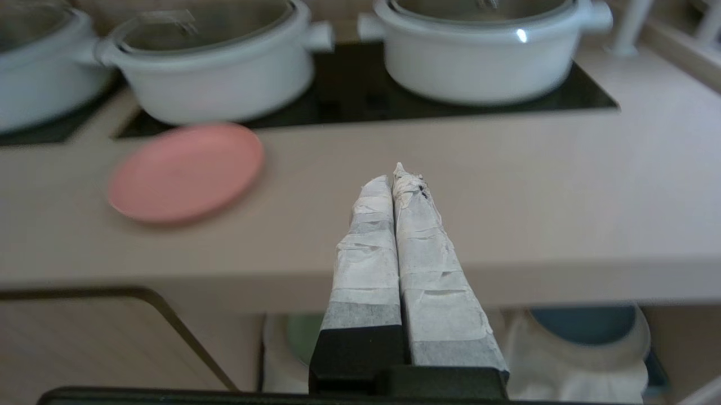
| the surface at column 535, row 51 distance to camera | 48 cm |
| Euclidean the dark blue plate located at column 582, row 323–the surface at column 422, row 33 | 60 cm |
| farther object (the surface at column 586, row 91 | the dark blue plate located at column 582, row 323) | The dark blue plate located at column 582, row 323 |
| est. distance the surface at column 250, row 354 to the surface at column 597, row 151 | 65 cm |
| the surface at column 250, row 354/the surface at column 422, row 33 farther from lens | The surface at column 250, row 354 |
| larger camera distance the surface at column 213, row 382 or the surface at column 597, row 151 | The surface at column 213, row 382 |
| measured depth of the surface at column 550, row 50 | 49 cm |
